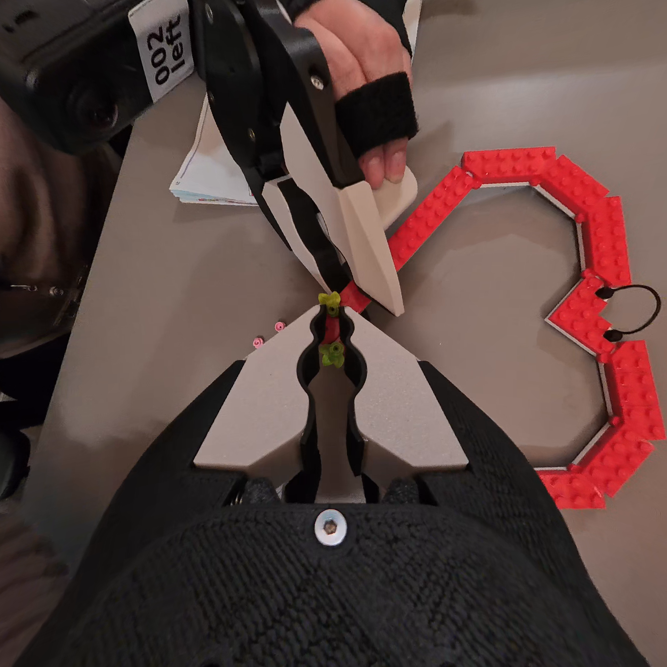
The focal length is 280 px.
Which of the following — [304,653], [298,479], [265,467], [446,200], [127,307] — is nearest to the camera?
[304,653]

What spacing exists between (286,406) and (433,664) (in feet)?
0.180

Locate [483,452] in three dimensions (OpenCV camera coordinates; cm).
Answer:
(3.6, 2.8, 6.7)

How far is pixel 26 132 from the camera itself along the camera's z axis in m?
0.215

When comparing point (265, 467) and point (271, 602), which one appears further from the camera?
point (265, 467)

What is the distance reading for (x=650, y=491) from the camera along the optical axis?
0.140 meters

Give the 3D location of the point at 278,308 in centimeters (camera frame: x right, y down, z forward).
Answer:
(-4.0, -1.8, 20.3)

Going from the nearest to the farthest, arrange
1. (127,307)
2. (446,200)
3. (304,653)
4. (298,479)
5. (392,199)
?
(304,653)
(392,199)
(446,200)
(298,479)
(127,307)

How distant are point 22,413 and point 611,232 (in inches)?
25.47

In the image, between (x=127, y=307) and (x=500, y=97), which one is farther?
(x=127, y=307)

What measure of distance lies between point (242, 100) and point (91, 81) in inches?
2.24

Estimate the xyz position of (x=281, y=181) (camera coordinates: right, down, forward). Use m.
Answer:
(-0.029, -0.084, 0.155)

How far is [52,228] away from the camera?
234 millimetres

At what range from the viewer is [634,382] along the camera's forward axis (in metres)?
0.138

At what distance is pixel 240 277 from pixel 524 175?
7.62 inches

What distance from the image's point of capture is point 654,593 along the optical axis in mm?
135

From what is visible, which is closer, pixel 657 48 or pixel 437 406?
pixel 437 406

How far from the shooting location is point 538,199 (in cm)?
17.0

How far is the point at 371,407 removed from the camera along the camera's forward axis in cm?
7.9

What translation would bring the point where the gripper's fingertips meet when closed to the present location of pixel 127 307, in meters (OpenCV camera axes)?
(-0.173, -0.008, 0.082)

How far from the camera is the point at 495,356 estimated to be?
165mm

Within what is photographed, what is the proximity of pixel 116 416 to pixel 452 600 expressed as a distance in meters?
0.265

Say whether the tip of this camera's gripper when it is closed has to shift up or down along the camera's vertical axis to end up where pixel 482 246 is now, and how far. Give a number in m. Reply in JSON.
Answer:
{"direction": "up", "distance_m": 0.041}

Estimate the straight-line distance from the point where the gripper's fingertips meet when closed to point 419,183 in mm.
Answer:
111

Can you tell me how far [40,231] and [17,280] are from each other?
0.149 ft

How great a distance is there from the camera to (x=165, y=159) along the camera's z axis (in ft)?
0.808

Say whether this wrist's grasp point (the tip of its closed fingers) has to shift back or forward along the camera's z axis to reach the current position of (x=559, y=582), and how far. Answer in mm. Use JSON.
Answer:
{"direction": "back", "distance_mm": 107}
